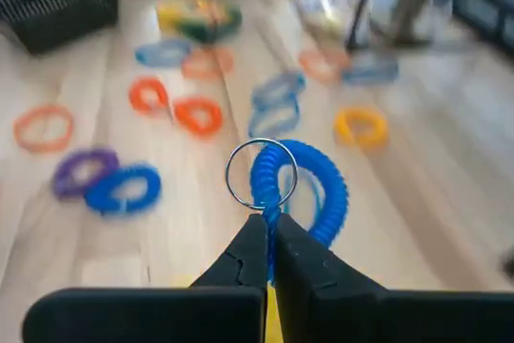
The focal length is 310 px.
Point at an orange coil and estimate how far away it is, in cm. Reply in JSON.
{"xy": [43, 112], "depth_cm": 31.9}
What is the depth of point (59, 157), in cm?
27.9
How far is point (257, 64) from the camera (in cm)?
38.6
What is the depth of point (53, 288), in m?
0.20
